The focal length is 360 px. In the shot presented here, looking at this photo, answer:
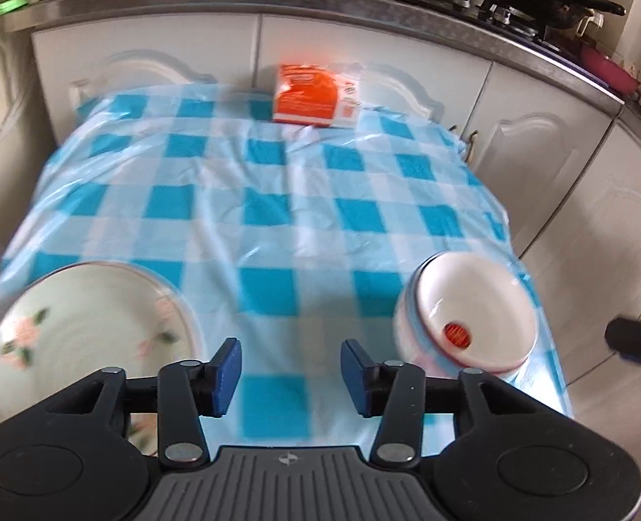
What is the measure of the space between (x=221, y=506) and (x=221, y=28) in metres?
0.59

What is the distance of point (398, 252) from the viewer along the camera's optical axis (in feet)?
1.31

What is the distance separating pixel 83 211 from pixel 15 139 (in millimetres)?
425

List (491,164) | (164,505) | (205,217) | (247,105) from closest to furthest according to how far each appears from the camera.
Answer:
(164,505) → (205,217) → (247,105) → (491,164)

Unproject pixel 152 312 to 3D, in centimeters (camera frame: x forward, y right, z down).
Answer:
(26.5, -13.3, 4.1)

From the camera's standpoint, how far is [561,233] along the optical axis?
0.85 m

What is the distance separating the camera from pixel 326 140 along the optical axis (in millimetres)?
511

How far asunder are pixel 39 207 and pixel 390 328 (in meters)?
0.41

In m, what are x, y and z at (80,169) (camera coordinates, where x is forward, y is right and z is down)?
(0.376, -0.302, -0.116)

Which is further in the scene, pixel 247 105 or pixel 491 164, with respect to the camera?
pixel 491 164

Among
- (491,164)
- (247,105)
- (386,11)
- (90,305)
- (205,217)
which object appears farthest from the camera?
(491,164)

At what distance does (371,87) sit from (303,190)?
0.29 m

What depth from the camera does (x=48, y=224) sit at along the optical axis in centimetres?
31.7

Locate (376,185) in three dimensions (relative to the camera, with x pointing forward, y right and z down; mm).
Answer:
(471, 74, -99)

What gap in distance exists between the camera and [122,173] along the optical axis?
1.294 ft

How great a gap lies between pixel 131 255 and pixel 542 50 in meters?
0.79

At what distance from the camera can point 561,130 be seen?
668 millimetres

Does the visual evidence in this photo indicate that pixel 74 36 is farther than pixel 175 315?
Yes

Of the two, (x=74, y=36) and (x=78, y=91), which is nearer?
(x=74, y=36)

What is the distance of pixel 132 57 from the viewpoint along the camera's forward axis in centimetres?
47.2

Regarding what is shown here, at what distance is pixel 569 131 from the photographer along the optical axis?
670 millimetres

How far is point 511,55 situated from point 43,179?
0.77m

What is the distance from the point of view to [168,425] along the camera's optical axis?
0.07 meters
